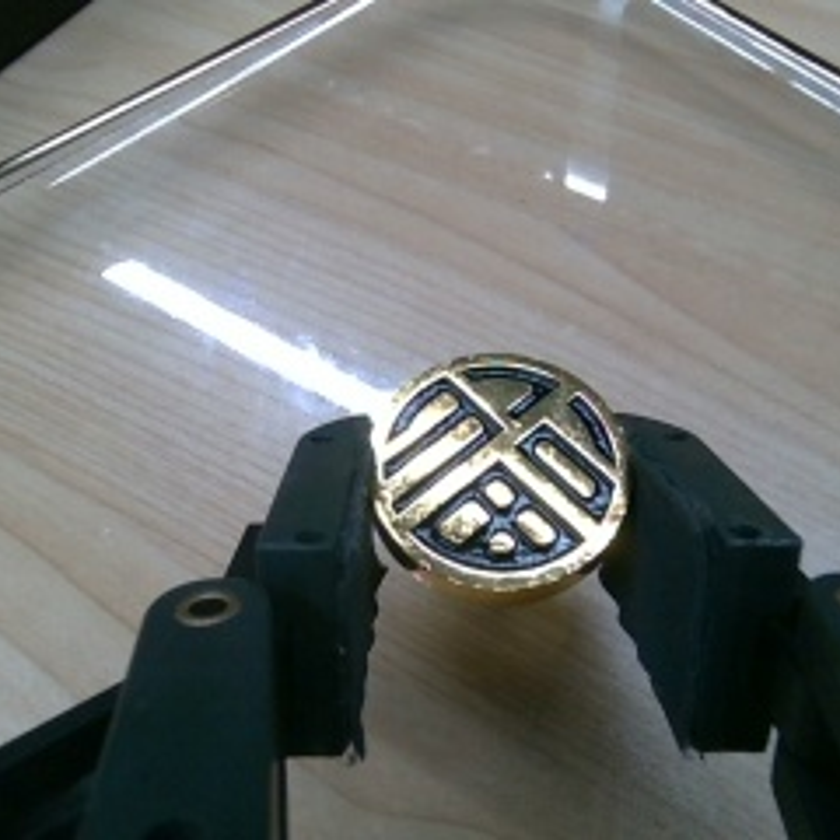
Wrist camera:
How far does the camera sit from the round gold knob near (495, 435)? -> 9.0 cm from the camera.
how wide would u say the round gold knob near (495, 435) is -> 2.9 cm, roughly.
